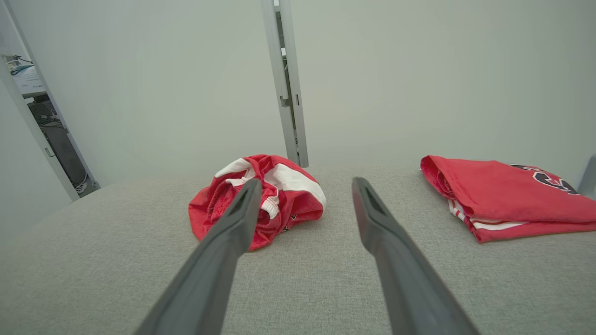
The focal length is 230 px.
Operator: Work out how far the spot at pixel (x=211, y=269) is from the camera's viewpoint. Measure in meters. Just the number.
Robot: 0.065
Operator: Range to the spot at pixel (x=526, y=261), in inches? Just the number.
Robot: 9.3
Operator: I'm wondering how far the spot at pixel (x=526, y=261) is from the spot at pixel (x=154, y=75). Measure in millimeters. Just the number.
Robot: 1052
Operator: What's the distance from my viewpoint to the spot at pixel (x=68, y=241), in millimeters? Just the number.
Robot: 382
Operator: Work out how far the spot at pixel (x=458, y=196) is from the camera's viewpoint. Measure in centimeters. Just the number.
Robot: 30.3
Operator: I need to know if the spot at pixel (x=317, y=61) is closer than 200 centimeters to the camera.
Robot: Yes.
